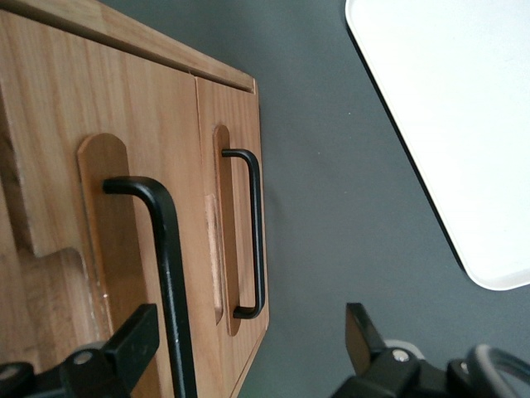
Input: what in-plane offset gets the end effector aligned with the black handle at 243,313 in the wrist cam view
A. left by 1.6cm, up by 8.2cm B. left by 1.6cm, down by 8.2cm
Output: B.
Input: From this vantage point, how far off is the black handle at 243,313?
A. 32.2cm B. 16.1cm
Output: A.
